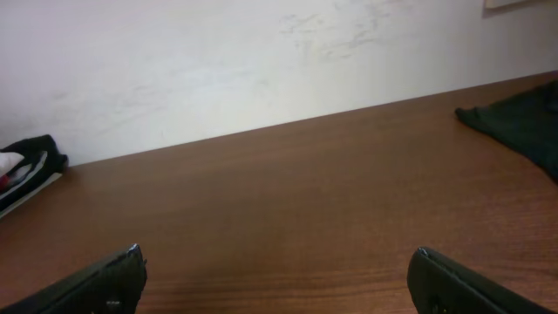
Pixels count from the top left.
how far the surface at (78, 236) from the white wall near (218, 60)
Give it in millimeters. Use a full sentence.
A straight line from the surface at (78, 236) to the white wall near (218, 60) would be 399 mm long.
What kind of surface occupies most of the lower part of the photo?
A brown, wood-like surface
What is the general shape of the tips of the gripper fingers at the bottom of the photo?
Tapered and rounded
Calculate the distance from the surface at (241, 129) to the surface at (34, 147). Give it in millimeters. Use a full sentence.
The distance separating the surface at (241, 129) and the surface at (34, 147) is roughly 495 mm.
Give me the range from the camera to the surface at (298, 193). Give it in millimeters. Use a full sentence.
From the look of it, the surface at (298, 193) is 406 mm from the camera.
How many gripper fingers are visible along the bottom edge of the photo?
Two
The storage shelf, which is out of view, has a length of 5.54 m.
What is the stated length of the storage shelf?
5.54 m
